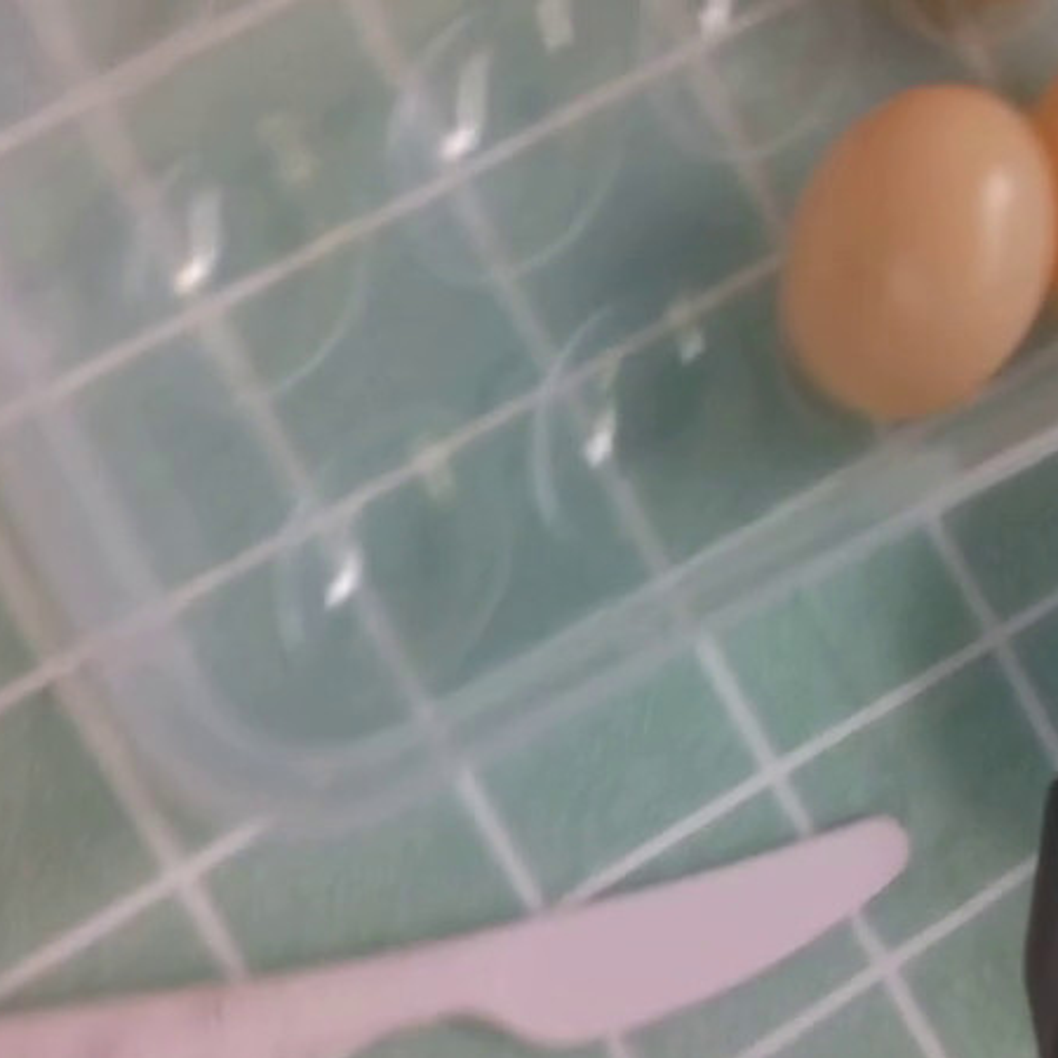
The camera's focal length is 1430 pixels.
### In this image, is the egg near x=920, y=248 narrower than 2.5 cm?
no

